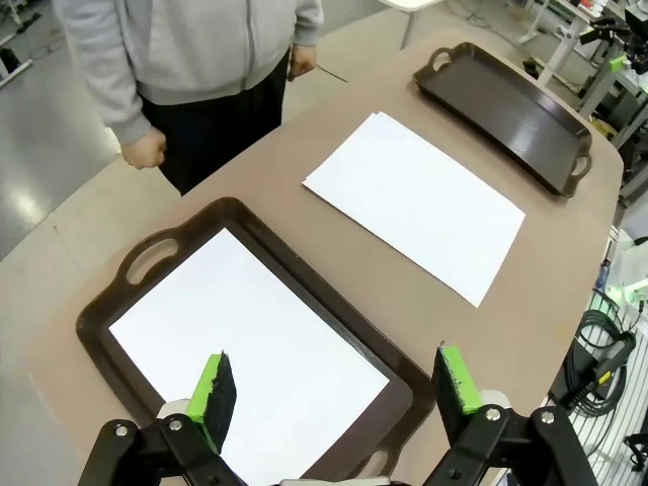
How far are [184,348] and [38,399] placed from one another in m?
1.292

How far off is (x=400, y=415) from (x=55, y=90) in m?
2.632

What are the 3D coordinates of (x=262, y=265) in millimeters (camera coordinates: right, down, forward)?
(-77, 28, 472)

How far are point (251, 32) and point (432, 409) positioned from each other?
0.612 m

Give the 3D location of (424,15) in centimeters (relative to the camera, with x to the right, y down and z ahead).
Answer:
(87.5, -193.4, 258.7)

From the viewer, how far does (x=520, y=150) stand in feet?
2.056

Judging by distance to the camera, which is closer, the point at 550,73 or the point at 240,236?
the point at 240,236

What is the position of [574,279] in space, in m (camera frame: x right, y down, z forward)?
(0.436, 0.062, 0.521)

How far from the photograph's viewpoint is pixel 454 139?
0.620 metres

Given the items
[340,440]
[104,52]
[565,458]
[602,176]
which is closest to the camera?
[565,458]

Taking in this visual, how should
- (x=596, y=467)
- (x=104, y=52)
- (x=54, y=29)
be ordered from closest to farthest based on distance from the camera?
(x=104, y=52), (x=596, y=467), (x=54, y=29)

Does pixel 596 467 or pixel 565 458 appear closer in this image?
pixel 565 458

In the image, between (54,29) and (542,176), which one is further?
(54,29)

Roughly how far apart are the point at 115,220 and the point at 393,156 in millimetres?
1347

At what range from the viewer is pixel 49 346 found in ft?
1.288

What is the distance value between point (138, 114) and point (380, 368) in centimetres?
55.1

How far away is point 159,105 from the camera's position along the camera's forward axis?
1.958 feet

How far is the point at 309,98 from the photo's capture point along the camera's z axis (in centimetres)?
184.5

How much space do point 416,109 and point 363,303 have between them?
1.291ft

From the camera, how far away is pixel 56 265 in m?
1.319

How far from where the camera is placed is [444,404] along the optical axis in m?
0.115

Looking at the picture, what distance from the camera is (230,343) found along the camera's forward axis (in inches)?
16.72

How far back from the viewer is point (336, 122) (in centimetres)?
60.4
